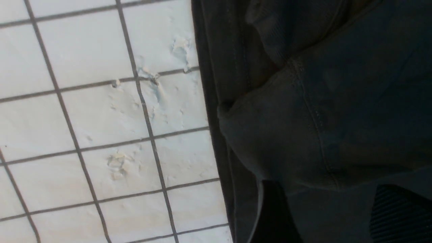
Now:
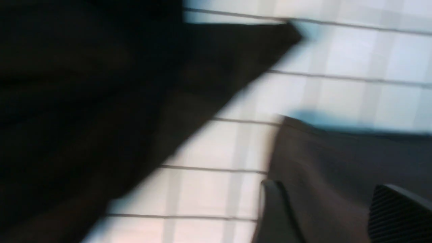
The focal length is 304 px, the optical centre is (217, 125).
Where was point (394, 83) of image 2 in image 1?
out of view
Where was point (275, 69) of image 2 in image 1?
out of view
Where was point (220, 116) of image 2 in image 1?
out of view
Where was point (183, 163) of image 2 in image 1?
out of view
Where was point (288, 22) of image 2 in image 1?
out of view
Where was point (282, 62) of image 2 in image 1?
out of view
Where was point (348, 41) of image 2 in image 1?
out of view
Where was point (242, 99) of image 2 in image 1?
out of view
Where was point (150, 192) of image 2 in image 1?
out of view
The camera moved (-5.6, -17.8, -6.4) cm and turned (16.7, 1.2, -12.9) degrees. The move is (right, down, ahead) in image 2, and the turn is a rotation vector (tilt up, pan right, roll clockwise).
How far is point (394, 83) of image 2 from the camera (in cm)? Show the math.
Match in image 1: out of view, so can't triangulate
Depth ≈ 23.1 cm
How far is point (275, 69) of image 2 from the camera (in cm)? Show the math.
Match in image 1: out of view, so can't triangulate
Depth ≈ 22.6 cm
